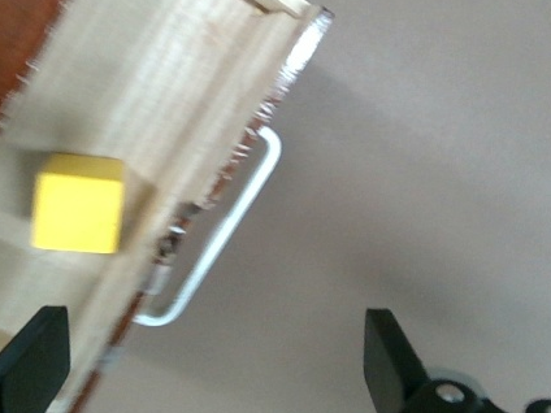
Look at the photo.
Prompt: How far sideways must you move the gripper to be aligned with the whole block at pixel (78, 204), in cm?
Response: 10.0 to the left

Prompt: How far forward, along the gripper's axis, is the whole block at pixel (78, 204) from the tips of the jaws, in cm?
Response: 16.1

